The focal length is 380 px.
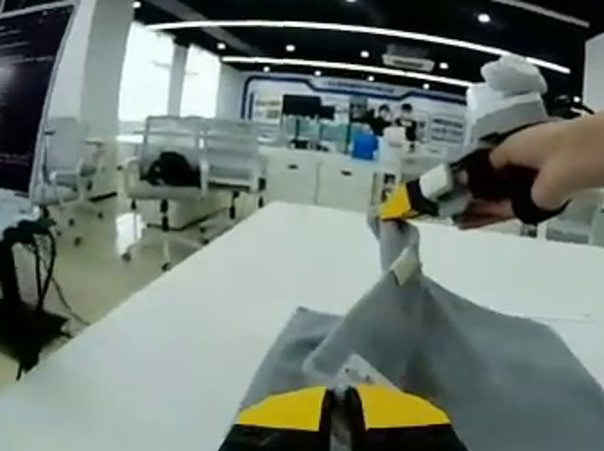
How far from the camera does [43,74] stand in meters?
0.326

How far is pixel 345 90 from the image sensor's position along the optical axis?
5.332 m

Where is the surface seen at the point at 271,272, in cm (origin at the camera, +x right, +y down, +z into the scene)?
(-4.9, 7.5, 60.4)

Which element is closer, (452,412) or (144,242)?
(452,412)

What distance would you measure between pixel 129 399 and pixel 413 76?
5.671m

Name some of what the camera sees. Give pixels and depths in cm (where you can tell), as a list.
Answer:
- white table (137, 407): 27.4 cm
- grey towel (513, 398): 31.0 cm
- small white tag (361, 371)

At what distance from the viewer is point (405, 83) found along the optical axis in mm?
5170

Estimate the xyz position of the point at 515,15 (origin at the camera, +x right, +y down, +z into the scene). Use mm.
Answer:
(2482, -2562, 3528)

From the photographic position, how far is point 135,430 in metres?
0.247

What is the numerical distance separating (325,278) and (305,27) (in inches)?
213.83

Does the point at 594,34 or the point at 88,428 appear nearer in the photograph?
the point at 88,428

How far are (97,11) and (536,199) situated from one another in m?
4.523

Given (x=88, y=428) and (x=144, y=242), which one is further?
(x=144, y=242)

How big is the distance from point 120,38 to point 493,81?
4.779 metres

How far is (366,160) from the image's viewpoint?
11.454 feet

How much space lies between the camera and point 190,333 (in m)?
0.402

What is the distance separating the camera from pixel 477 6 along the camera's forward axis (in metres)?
3.633

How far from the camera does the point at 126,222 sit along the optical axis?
130.93 inches
